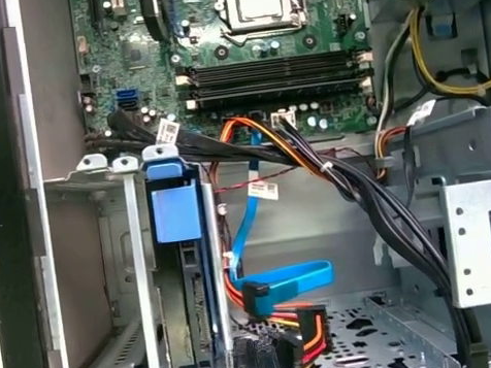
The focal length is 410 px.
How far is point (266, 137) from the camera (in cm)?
29.8
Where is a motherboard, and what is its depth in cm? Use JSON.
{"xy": [199, 36], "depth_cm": 34.0}
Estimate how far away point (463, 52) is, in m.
0.35
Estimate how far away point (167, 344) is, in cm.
20.6
